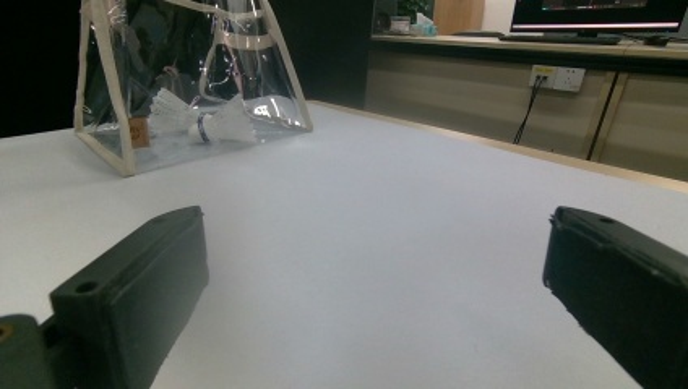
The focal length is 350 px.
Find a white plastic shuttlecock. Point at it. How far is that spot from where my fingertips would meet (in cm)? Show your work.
Where the fingertips would meet: pixel (371, 214), depth ≈ 11.2 cm
White plastic shuttlecock: pixel (223, 125), depth ≈ 43.3 cm
Forward = object depth - fingertip depth = 43.3 - 11.2 = 32.1 cm
Right of the fingertips ≈ -15.7 cm
Down from the fingertips ≈ -9.1 cm
Straight-line distance = √(forward² + right² + down²) = √(32.1² + (-15.7)² + (-9.1)²) = 36.9 cm
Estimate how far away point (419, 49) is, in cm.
145.2
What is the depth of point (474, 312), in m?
0.195
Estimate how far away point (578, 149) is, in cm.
117.9
